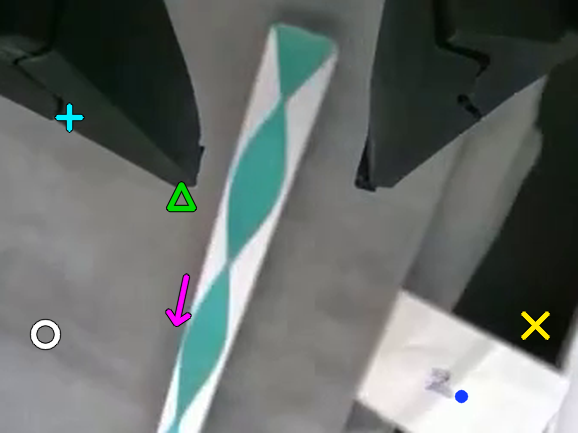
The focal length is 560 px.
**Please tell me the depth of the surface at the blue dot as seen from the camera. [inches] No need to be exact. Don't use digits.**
four inches

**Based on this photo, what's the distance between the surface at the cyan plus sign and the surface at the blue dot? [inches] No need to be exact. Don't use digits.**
three inches

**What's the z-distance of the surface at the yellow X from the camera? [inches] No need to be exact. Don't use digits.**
five inches

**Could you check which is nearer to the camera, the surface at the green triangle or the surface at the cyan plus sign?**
the surface at the cyan plus sign

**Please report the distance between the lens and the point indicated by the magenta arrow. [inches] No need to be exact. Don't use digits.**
five inches

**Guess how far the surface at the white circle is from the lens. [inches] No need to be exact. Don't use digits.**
five inches

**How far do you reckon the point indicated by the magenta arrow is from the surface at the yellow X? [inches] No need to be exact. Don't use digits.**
three inches

